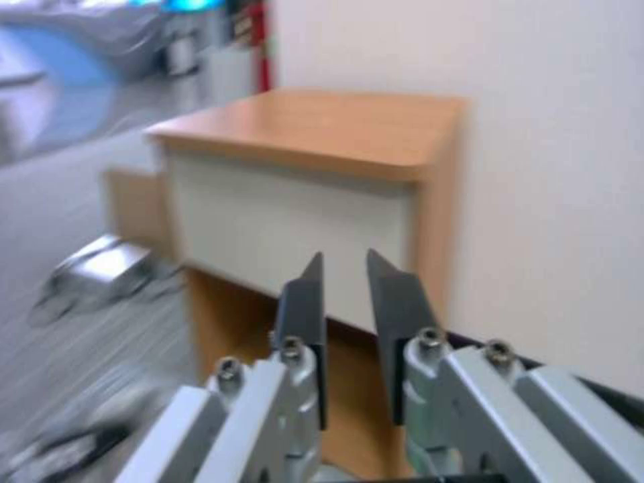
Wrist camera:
Query: Which one is deeper in the image, the spot at (363, 196) or the spot at (276, 243)?
Result: the spot at (276, 243)
Query: I need to know: is the table at (315, 127) nearer the camera than the spot at (611, 193) is? Write 1 for yes and 0 for no.
Result: 1
Query: Looking from the camera, how much further away is the spot at (209, 343) than the spot at (343, 113) in mm?
Result: 122 millimetres
Query: Depth to the spot at (496, 82), please. In mm, please.
Result: 573 millimetres
Query: What's the camera depth reading for the spot at (545, 36) in mm?
Result: 521 millimetres
Query: distance from the table at (315, 127) to the spot at (496, 82) in mm?
Result: 353 millimetres
